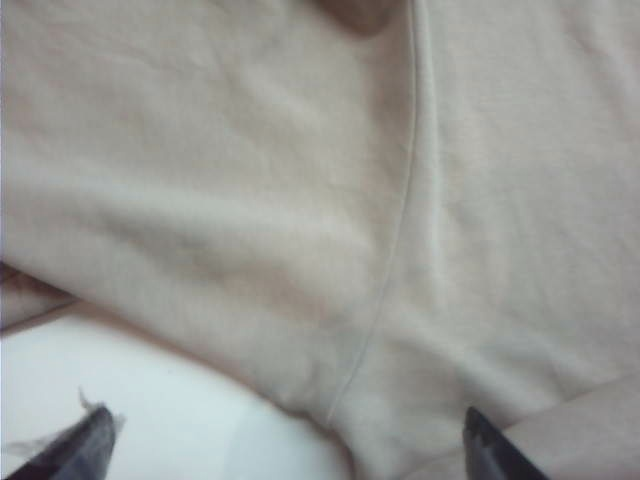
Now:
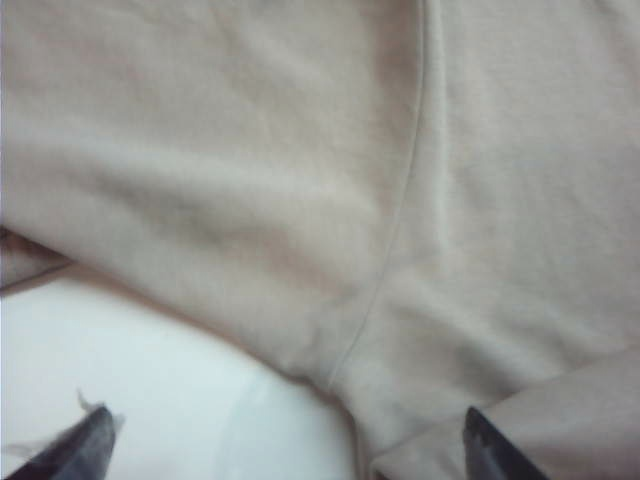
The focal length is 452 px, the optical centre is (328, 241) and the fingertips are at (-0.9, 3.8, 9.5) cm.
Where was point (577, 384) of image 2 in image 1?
[570, 415]
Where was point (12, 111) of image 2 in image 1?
[22, 155]
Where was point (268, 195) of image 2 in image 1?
[268, 232]
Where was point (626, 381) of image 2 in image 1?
[618, 412]
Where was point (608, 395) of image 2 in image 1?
[600, 427]
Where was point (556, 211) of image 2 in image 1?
[547, 243]
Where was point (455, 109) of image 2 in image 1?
[447, 147]
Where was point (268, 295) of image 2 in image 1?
[268, 330]
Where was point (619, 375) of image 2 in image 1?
[611, 406]
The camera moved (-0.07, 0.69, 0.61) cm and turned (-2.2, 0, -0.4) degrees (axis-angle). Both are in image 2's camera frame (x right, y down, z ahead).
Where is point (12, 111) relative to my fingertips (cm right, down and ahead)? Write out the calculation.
In image 1: (22, 155)
Lens distortion: small
With the camera's turn undone = (22, 155) rotated by (2.2, 0, 0.4) degrees = (20, 135)
Disparity in y = 135 − 111 = 24 px
Pixels from centre = 135 − 241 = -106 px
Depth = (focal length × move down − pixels from centre × move ahead) ÷ disparity = (452 × 0.69 − (-106) × 0.61) ÷ 24 = (311.88 − (-64.66)) ÷ 24 = 376.54 ÷ 24 = 15.7 cm
Right of the camera = (x − centre x) × depth ÷ focal length = (12 − 328) × 15.7 ÷ 452 = -11.0 cm
Down from the camera = (y − centre y) × depth ÷ focal length = (111 − 241) × 15.7 ÷ 452 = -4.5 cm
Offset = (right, down, depth) − fingertips = (-11.0, -4.5, 15.7) − (-0.9, 3.8, 9.5) = (-10.1, -8.3, 6.2) cm
Between the fingers? no
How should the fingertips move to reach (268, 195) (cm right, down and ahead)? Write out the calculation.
In image 1: (268, 232)
Lens distortion: small
With the camera's turn undone = (268, 232) rotated by (2.2, 0, 0.4) degrees = (268, 214)
Disparity in y = 214 − 195 = 19 px
Pixels from centre = 214 − 241 = -27 px
Depth = (focal length × move down − pixels from centre × move ahead) ÷ disparity = (452 × 0.69 − (-27) × 0.61) ÷ 19 = (311.88 − (-16.47)) ÷ 19 = 328.35 ÷ 19 = 17.3 cm
Right of the camera = (x − centre x) × depth ÷ focal length = (268 − 328) × 17.3 ÷ 452 = -2.3 cm
Down from the camera = (y − centre y) × depth ÷ focal length = (195 − 241) × 17.3 ÷ 452 = -1.8 cm
Offset = (right, down, depth) − fingertips = (-2.3, -1.8, 17.3) − (-0.9, 3.8, 9.5) = (-1.4, -5.6, 7.8) cm
Between the fingers? no
